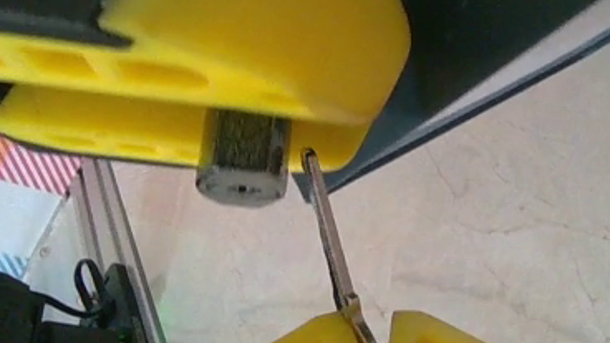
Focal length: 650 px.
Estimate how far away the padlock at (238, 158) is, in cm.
9.8
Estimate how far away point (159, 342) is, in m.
0.462
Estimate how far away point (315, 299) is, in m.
0.352
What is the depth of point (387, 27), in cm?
9.0
